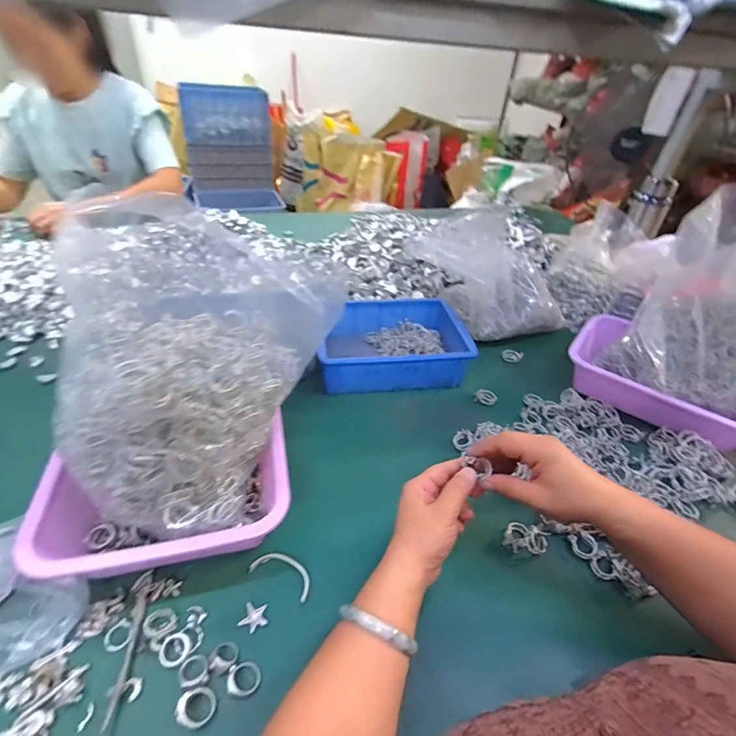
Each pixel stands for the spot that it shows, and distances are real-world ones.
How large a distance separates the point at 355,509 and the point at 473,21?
22.26 inches

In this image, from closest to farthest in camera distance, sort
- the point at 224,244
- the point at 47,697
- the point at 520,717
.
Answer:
the point at 520,717 → the point at 47,697 → the point at 224,244

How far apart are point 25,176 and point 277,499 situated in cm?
125.4

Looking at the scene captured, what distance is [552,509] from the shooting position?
1.179ft

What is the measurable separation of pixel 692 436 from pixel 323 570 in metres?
0.522

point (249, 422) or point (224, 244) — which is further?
point (224, 244)

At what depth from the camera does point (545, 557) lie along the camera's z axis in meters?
0.437

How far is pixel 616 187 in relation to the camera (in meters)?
1.799

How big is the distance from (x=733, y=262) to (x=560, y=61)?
237.8 centimetres

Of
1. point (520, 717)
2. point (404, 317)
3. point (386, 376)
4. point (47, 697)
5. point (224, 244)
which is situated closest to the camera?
point (520, 717)

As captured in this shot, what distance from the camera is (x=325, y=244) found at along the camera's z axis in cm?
98.3

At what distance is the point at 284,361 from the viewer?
0.406 meters

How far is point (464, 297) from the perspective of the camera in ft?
2.415

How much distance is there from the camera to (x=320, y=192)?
2.436 meters

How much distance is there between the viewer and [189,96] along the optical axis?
7.128 ft

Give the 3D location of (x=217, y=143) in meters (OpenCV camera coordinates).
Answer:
(-0.817, -1.216, 2.193)

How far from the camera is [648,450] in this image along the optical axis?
56.2 centimetres

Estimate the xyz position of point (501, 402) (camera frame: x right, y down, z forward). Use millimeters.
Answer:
(205, 54, 623)

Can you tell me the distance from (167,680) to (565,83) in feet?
9.397

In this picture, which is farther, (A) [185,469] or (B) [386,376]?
(B) [386,376]

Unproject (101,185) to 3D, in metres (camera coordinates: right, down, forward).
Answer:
(-0.712, -0.486, 1.080)

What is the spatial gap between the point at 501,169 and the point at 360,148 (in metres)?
0.771

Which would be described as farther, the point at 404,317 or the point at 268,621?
the point at 404,317
